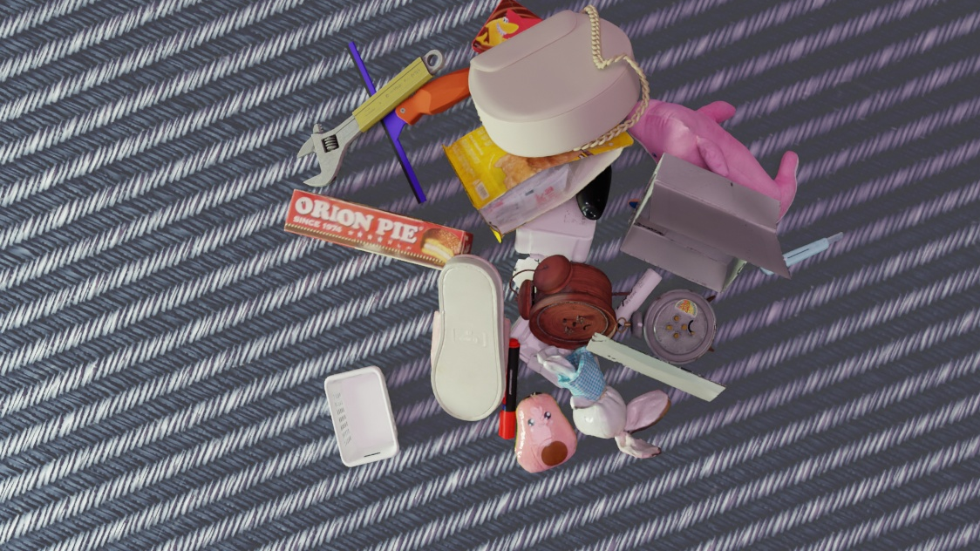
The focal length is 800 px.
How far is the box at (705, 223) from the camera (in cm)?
96.4
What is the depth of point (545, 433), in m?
1.099
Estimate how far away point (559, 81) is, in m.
0.979
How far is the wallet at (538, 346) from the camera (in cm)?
113.5
